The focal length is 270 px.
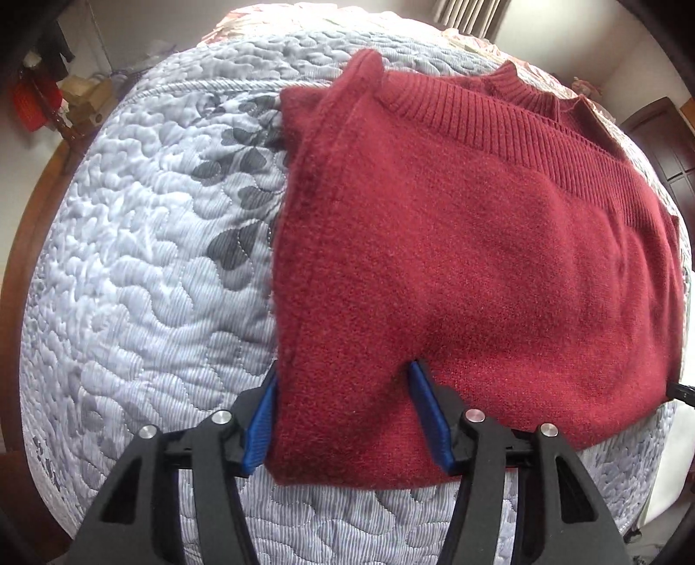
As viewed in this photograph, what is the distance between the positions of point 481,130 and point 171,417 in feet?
0.837

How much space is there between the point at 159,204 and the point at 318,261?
0.387ft

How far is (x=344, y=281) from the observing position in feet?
0.339

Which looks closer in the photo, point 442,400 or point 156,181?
point 442,400

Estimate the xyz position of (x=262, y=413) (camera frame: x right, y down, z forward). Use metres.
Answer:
(-0.028, 0.039, 0.080)

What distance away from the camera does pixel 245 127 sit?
0.501 ft

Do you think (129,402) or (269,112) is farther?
(269,112)

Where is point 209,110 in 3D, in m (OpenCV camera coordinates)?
(-0.114, -0.153, 0.158)

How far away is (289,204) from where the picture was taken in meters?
0.108

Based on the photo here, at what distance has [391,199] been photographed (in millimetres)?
121

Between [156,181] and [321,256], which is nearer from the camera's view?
[321,256]

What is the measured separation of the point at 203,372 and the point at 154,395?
3.1 centimetres

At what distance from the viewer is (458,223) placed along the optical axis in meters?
0.132

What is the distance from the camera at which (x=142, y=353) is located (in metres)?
0.104

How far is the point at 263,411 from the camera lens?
0.265 ft

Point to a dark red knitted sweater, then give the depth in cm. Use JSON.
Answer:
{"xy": [478, 243], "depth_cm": 13.0}

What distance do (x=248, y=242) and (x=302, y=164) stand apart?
52 millimetres

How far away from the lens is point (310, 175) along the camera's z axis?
0.108m

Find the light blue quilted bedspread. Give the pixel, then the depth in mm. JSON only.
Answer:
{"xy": [143, 269], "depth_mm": 116}
